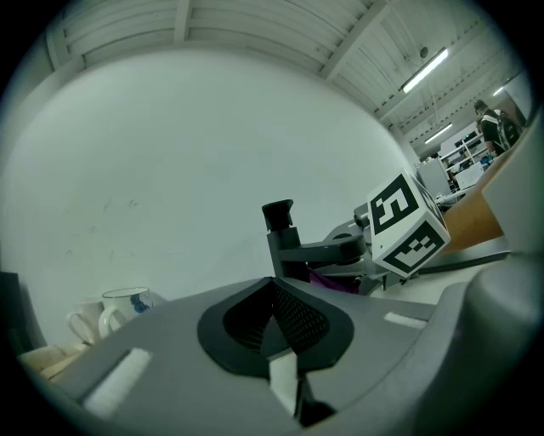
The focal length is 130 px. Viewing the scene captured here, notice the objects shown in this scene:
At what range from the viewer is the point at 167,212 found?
19.9 centimetres

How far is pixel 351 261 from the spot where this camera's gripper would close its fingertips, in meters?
0.10

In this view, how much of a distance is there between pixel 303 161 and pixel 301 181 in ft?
0.27

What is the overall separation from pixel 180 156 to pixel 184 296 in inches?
11.17

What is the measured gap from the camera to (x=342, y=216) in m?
0.37

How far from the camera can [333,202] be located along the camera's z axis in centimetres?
36.7

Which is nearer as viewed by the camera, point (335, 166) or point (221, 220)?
point (221, 220)

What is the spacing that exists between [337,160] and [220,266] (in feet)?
1.70

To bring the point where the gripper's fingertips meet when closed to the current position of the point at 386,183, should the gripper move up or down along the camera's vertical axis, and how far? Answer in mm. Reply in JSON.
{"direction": "up", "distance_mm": 92}

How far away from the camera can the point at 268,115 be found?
1.254 ft

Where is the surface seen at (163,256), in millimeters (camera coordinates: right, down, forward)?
(-187, 69, 177)

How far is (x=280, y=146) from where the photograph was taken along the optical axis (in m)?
0.35

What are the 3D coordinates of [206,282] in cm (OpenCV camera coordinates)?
(-11.2, 11.3, 19.3)

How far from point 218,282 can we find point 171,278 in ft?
0.27

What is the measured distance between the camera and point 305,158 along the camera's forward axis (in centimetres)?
37.6

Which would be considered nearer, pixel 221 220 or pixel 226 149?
pixel 221 220

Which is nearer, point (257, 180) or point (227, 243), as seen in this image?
point (227, 243)

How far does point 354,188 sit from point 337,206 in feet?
0.49

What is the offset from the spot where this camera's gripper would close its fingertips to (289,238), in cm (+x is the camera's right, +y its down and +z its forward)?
(1.8, -2.2, 7.8)

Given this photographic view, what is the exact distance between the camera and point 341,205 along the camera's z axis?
37.7cm

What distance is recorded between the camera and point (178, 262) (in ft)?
0.61

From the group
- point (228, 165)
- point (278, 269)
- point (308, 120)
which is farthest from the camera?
point (308, 120)

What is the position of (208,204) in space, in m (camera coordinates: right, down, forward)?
(-0.123, -0.023, 0.233)

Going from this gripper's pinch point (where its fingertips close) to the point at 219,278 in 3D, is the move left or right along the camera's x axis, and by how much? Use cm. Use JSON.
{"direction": "left", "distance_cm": 10.0}

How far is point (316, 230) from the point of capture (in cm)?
31.2

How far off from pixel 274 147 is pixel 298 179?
116 mm

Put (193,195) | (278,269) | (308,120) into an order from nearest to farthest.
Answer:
(278,269), (193,195), (308,120)
